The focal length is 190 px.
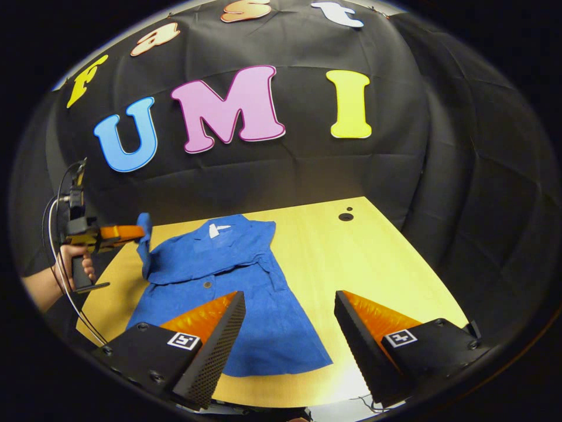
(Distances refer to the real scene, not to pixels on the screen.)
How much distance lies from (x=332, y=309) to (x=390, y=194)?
2.100 feet

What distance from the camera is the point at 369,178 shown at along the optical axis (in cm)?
67.2

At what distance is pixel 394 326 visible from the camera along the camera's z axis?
7.2 cm

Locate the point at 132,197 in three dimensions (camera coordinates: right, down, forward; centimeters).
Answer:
(-67.9, -7.5, 64.7)

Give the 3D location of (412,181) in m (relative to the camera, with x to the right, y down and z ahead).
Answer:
(0.594, -0.157, 0.681)

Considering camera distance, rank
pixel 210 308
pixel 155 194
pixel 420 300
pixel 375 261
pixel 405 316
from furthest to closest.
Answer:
1. pixel 155 194
2. pixel 375 261
3. pixel 420 300
4. pixel 210 308
5. pixel 405 316

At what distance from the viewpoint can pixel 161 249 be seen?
56.8cm

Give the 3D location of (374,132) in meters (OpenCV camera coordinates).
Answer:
(0.332, -0.318, 0.550)

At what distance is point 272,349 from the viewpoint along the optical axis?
0.789 ft

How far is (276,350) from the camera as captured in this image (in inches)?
9.32

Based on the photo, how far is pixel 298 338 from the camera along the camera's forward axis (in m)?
0.258

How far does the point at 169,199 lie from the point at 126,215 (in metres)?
0.322

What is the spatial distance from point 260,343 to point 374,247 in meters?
0.390

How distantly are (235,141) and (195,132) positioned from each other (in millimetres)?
142

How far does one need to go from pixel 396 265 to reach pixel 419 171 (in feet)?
1.836

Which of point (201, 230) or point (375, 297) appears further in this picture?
point (201, 230)

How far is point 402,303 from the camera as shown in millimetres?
277

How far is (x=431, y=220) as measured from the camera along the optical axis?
65.2cm

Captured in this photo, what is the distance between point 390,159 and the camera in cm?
61.5

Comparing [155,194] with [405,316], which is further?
[155,194]

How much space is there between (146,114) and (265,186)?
56.6cm

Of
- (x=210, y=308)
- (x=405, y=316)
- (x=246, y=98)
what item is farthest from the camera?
(x=246, y=98)

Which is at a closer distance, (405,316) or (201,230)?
(405,316)
